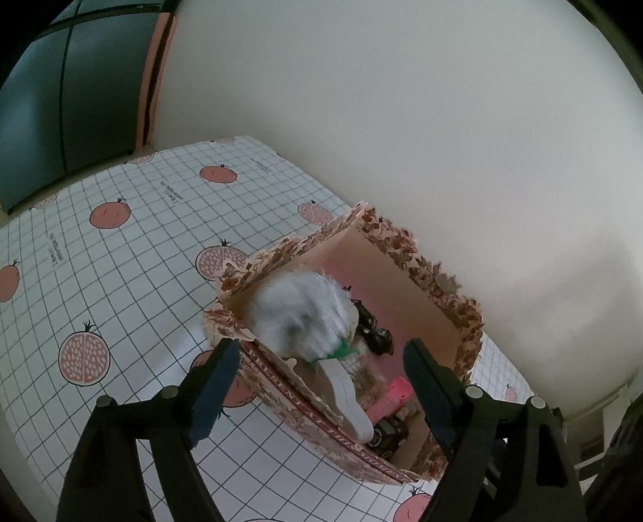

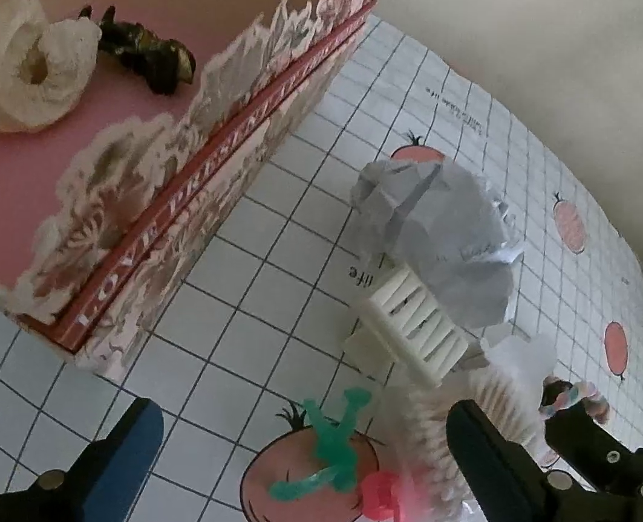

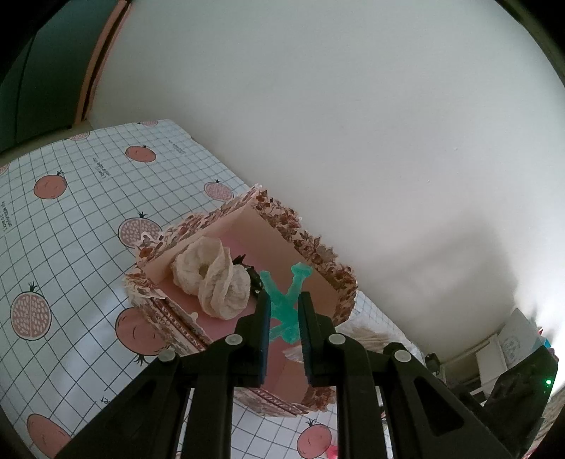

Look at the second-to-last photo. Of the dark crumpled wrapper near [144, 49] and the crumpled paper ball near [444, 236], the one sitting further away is the dark crumpled wrapper.
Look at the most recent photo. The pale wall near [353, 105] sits 16.6 in from the camera.
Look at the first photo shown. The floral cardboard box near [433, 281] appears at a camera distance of 11.9 in.
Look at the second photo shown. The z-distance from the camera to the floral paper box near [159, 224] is 3.6 in.
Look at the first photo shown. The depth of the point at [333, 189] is 23.5 in.
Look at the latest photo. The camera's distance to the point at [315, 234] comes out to 23.9 in.
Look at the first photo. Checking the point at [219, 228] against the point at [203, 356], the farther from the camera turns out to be the point at [219, 228].
